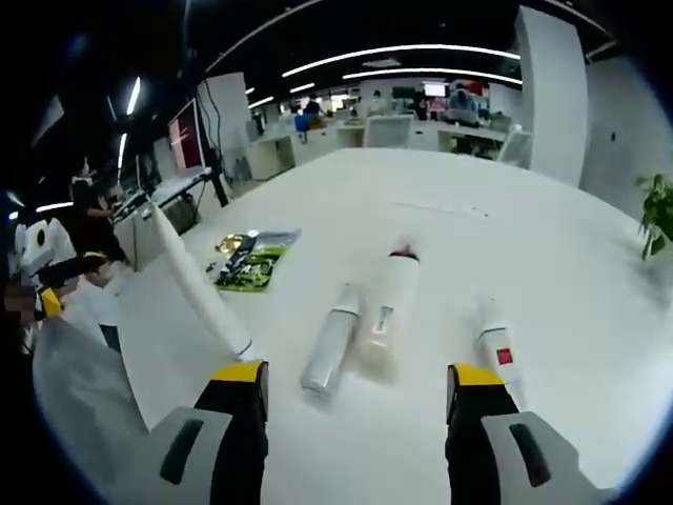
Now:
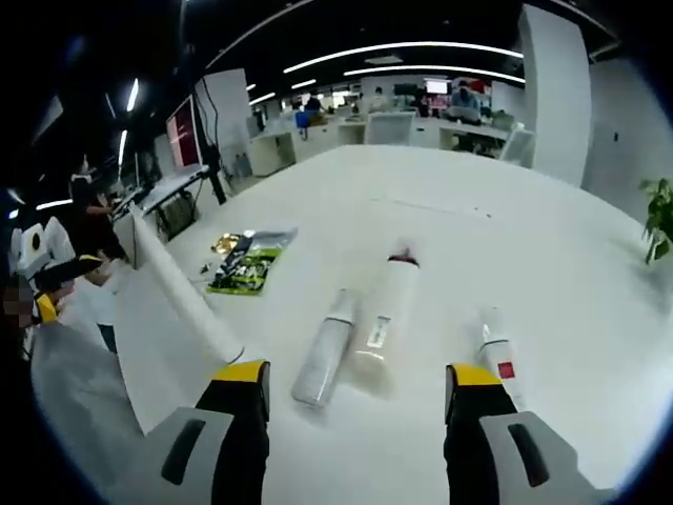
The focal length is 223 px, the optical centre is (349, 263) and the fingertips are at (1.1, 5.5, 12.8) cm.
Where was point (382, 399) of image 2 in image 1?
[386, 386]
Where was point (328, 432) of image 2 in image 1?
[334, 419]
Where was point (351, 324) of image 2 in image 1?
[357, 315]
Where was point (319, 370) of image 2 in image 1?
[325, 359]
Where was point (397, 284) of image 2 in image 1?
[398, 279]
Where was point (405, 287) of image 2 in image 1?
[406, 281]
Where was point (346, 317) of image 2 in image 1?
[351, 308]
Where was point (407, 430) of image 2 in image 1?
[411, 416]
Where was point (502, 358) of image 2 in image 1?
[500, 344]
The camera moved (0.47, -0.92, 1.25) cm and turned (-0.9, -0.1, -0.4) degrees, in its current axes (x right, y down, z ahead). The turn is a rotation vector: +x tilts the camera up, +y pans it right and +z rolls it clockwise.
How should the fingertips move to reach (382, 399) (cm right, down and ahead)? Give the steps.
Match in image 1: (386, 386)
Lens distortion: too large to triangulate
Estimated depth ≈ 16.6 cm
Right of the camera ≈ 2.8 cm
Down from the camera ≈ 11.8 cm
From the fingertips = (right, down, depth) − fingertips = (2.8, 11.8, 16.6) − (1.1, 5.5, 12.8) = (1.7, 6.3, 3.8) cm
Would the fingertips close on that exact spot? no
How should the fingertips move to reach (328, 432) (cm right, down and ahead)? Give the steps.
Match in image 1: (334, 419)
Lens distortion: too large to triangulate
Estimated depth ≈ 14.6 cm
Right of the camera ≈ -1.8 cm
Down from the camera ≈ 14.2 cm
From the fingertips = (right, down, depth) − fingertips = (-1.8, 14.2, 14.6) − (1.1, 5.5, 12.8) = (-2.9, 8.7, 1.8) cm
Would the fingertips close on that exact spot? no
